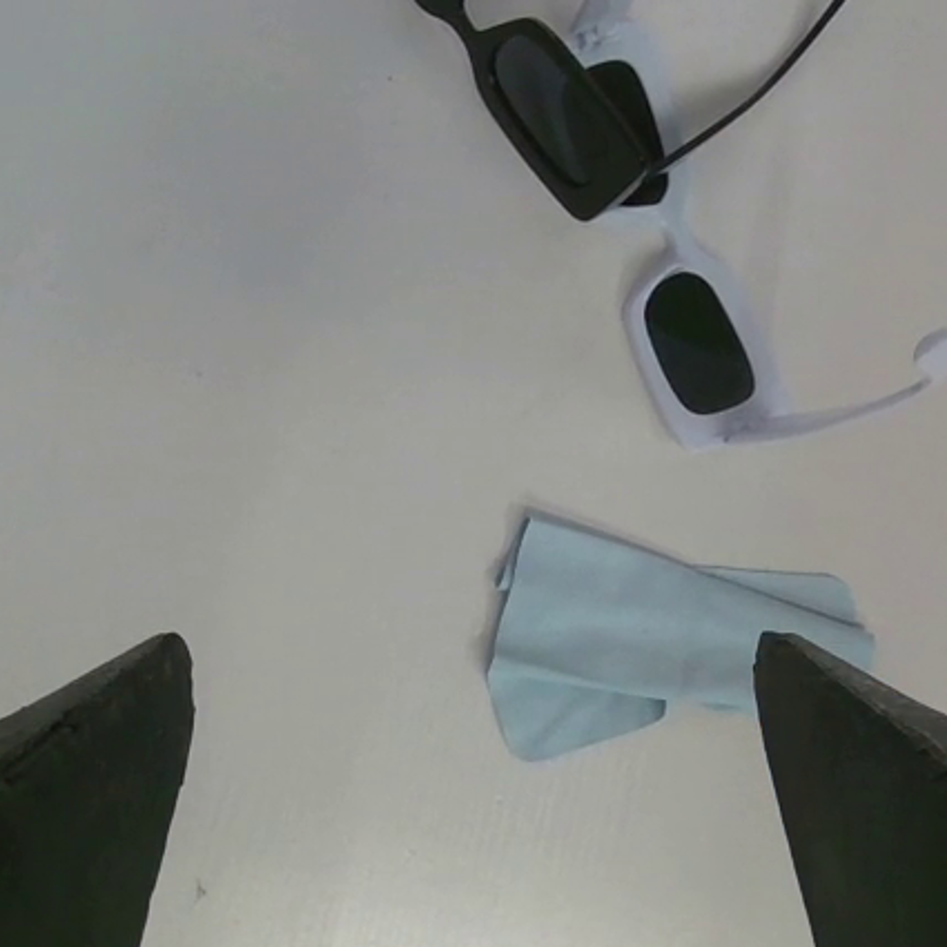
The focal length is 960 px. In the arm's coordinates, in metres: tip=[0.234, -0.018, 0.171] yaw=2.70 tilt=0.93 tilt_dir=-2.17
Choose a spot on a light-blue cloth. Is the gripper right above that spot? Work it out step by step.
Light-blue cloth: pixel (633, 629)
Where the gripper would land: (369, 614)
Gap right in the image ≈ 0.089 m
Gap up in the image ≈ -0.006 m
Image right, in the arm's axes = (cos(yaw), sin(yaw)) = (cos(2.70), sin(2.70)) = (-0.904, 0.427)
Image up, in the arm's axes = (-sin(yaw), cos(yaw)) = (-0.427, -0.904)
Move = gap right · image right + gap up · image up = 0.089 · (-0.904, 0.427) + (-0.006) · (-0.427, -0.904) = (-0.078, 0.043) m
Target = tip + move = (0.234, -0.018) + (-0.078, 0.043) = (0.156, 0.025) m
Length of the move = √((-0.078)² + 0.043²) = 0.089 m
Lined up (within 0.02 m)? 0.089 ≥ 0.02, so no
